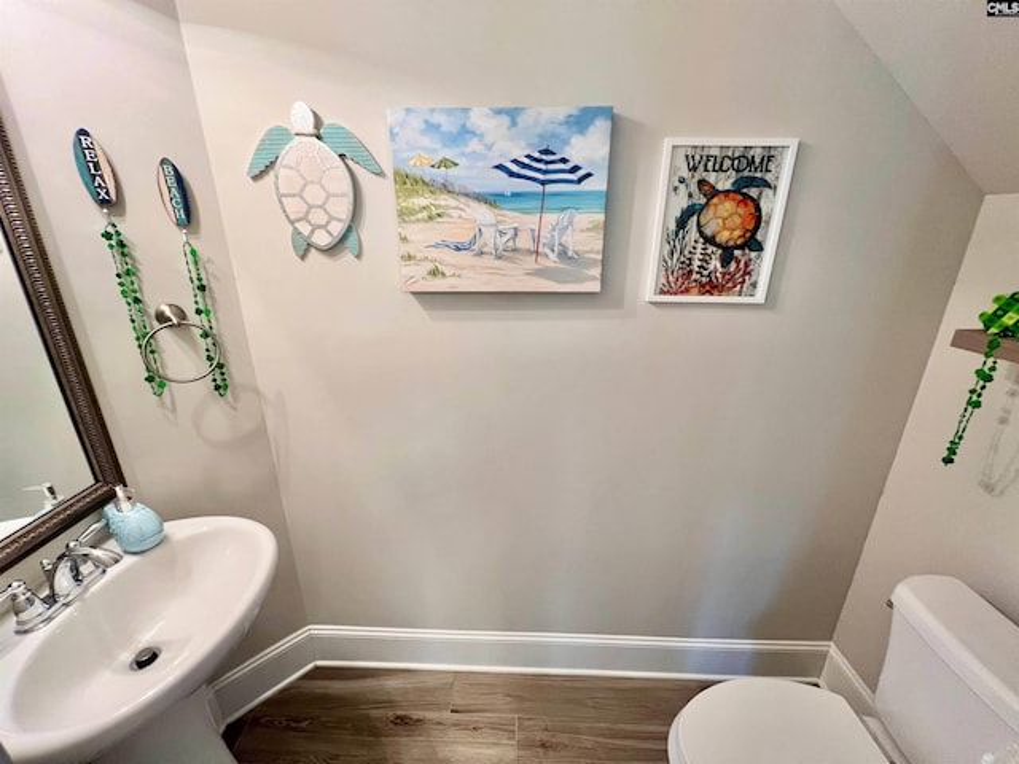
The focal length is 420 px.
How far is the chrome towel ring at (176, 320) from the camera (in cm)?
105.3
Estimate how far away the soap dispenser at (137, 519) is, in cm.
96.2
